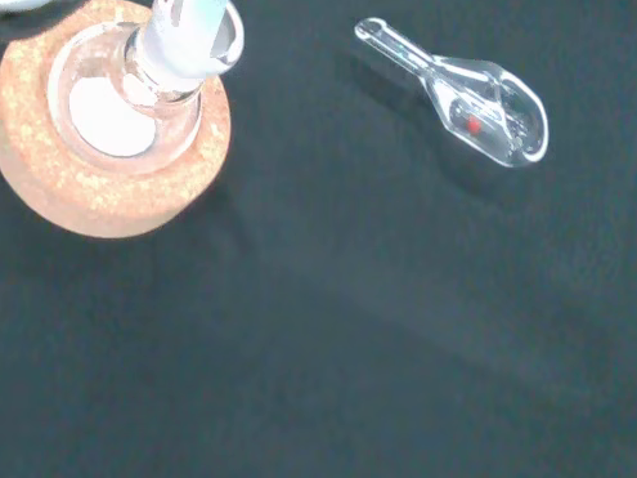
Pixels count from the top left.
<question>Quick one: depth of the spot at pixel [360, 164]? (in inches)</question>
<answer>13.6 inches</answer>
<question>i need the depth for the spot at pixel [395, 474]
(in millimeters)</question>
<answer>317 millimeters</answer>
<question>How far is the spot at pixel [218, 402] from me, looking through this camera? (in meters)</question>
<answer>0.288 meters</answer>
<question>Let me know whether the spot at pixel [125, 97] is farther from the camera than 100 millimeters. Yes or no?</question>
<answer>Yes</answer>
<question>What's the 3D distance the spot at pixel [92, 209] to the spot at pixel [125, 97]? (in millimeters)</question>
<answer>38 millimeters</answer>
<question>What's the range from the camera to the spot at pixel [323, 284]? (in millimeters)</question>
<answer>322 millimeters</answer>
